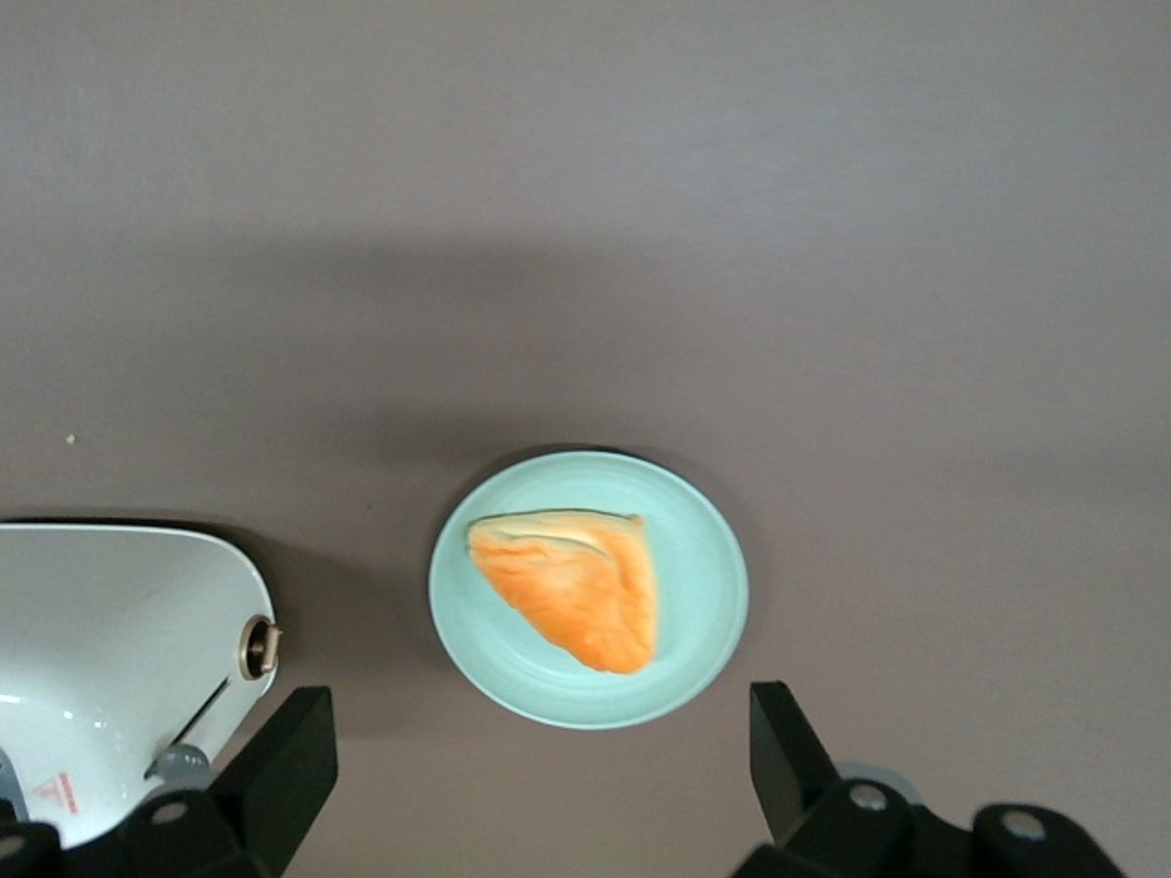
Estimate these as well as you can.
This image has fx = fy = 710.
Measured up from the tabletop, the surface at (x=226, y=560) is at 2.9 cm.
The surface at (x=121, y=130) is 0.0 cm above the tabletop.
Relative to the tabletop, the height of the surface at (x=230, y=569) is 3.2 cm.
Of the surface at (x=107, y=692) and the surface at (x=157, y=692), the surface at (x=157, y=692) is lower.
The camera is 41.8 cm above the tabletop.
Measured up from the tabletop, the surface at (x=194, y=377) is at 0.0 cm.
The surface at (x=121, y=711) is 14.7 cm above the tabletop.
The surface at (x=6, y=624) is 12.2 cm above the tabletop.
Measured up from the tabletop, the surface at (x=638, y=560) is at 2.4 cm.
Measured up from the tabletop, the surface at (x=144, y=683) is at 13.1 cm.
